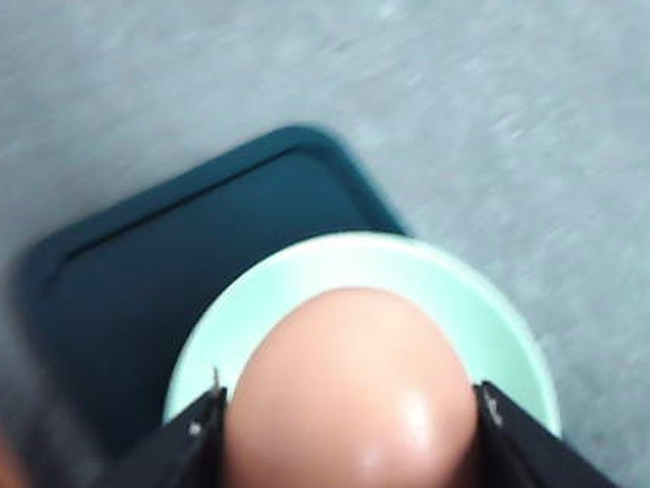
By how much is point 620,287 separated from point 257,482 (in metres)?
0.301

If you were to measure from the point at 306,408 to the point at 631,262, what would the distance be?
0.309 m

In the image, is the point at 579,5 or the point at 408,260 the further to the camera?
the point at 579,5

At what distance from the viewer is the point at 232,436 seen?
0.372ft

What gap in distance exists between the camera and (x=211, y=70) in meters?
0.386

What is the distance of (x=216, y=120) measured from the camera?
372 mm

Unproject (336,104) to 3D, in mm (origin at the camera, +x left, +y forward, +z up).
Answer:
(-6, 387, 76)

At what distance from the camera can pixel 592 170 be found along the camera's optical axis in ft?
1.282

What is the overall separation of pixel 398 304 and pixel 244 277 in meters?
0.156

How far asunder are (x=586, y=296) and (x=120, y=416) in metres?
0.227

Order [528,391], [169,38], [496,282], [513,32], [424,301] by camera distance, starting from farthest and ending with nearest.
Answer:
1. [513,32]
2. [169,38]
3. [496,282]
4. [424,301]
5. [528,391]

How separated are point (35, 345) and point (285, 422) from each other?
0.756 feet

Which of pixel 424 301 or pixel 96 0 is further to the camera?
pixel 96 0

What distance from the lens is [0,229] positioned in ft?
1.081

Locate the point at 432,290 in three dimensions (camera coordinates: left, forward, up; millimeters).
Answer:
(-44, 292, -19)

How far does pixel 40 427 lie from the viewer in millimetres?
292

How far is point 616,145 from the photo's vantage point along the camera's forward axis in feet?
1.314

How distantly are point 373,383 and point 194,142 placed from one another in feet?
0.910

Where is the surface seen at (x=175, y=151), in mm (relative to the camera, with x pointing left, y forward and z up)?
(75, 360, 46)

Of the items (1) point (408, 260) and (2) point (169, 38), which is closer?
(1) point (408, 260)

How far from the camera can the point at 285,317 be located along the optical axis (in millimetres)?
121

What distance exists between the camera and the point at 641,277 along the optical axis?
36.6 cm

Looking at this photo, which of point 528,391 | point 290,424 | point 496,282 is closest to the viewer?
point 290,424
